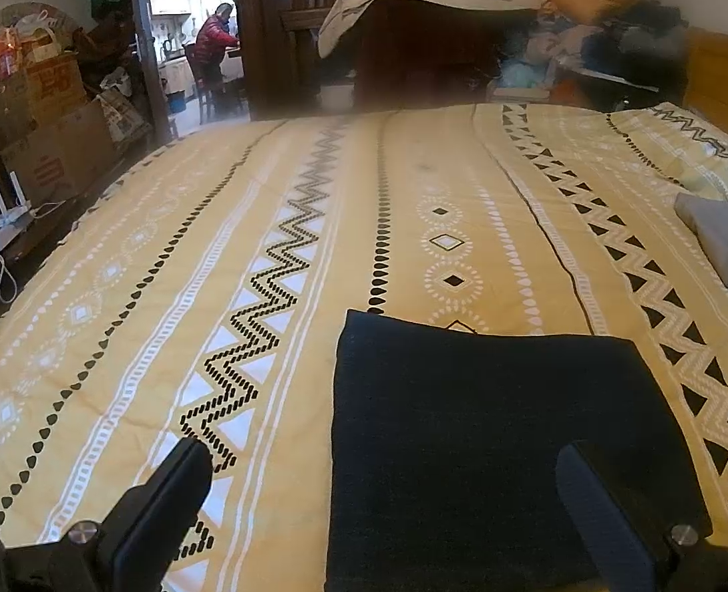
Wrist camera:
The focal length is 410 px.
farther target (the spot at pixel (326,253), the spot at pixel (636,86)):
the spot at pixel (636,86)
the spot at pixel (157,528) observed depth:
72 millimetres
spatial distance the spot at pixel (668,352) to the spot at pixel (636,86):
1398 millimetres
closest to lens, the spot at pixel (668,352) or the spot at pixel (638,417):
the spot at pixel (638,417)
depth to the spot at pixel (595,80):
1264 millimetres
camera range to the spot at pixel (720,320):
433 millimetres
